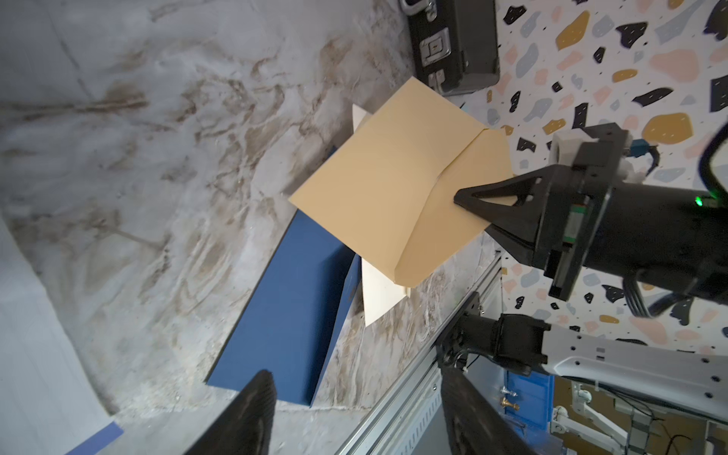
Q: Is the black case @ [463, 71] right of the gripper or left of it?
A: right
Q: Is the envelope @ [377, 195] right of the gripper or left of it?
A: right
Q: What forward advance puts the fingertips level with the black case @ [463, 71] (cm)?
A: 33.0 cm
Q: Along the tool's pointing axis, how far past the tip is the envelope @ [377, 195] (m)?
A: 0.156 m
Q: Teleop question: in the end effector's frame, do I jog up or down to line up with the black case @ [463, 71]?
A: up
